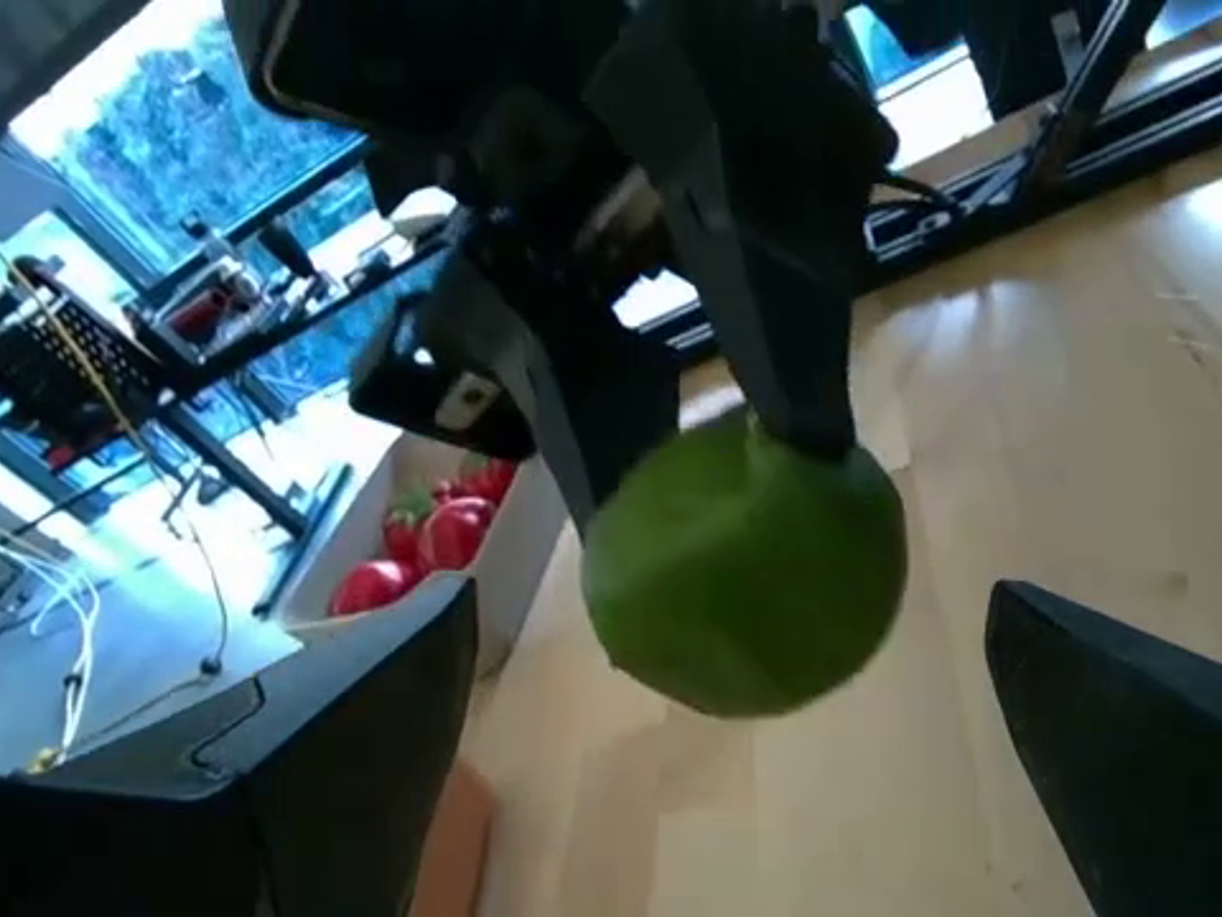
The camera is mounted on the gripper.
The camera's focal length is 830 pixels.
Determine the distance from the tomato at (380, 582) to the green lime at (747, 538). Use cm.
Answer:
Roughly 45 centimeters
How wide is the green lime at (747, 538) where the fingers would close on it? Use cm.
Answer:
Roughly 5 centimeters
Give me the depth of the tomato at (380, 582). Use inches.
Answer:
Roughly 20 inches
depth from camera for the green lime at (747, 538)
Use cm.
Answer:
Roughly 11 centimeters
